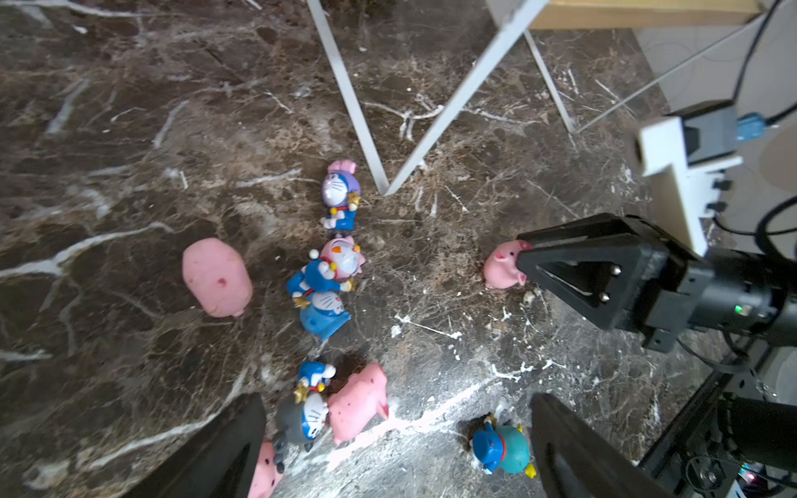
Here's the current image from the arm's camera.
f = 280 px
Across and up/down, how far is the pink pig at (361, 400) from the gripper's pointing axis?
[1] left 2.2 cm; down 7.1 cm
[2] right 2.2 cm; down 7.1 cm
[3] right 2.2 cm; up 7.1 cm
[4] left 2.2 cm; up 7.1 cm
[1]
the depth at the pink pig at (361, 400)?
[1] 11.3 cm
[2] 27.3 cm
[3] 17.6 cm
[3]
